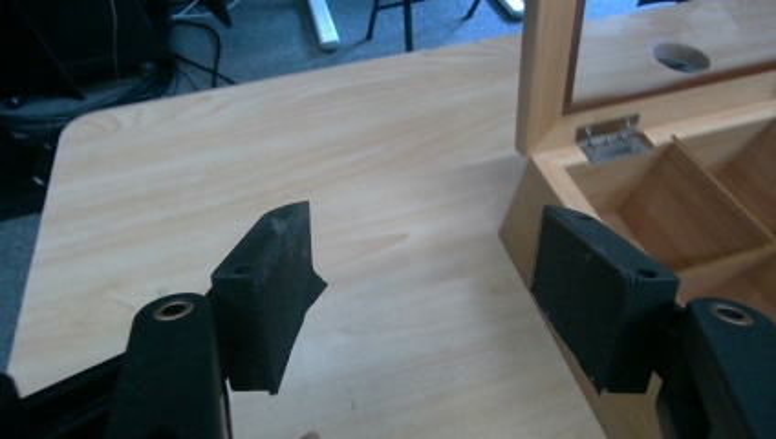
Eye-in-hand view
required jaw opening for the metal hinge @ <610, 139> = 18 millimeters
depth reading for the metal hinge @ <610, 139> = 207 millimeters
